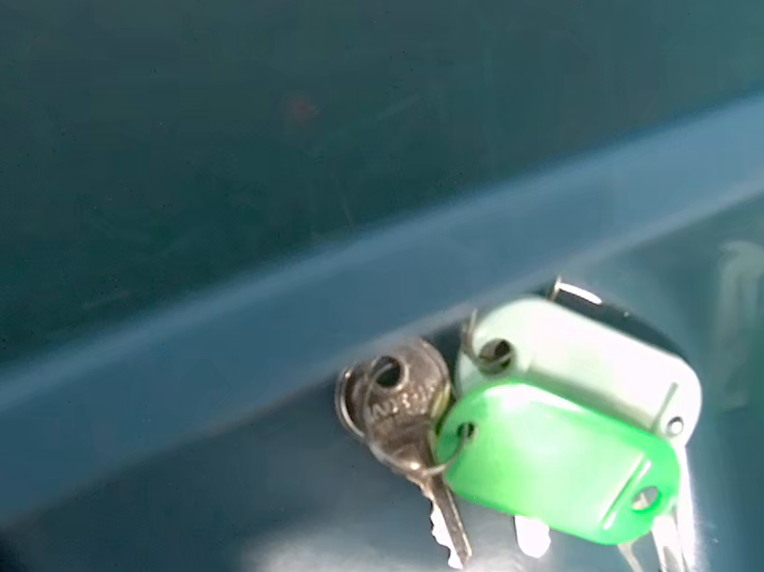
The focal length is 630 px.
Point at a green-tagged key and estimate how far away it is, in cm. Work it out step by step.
Position in the image: (539, 455)
Edges: (537, 519), (580, 404)
Apparent span = √((580 − 537)² + (519 − 404)²) = 123 px
Actual span ≈ 2.0 cm
Depth = focal length × actual span / apparent span = 630 × 2.0 / 123 = 10.2 cm
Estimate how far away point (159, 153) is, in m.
0.09
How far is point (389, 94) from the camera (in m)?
0.09
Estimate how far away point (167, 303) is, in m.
0.09
